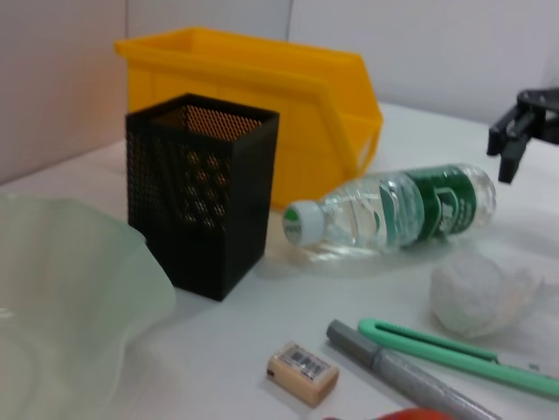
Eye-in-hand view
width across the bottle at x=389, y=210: 5.6 centimetres
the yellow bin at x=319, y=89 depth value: 40.1 centimetres
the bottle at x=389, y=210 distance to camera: 38.3 centimetres
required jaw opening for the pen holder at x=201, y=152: 9.4 centimetres
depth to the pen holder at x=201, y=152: 30.1 centimetres
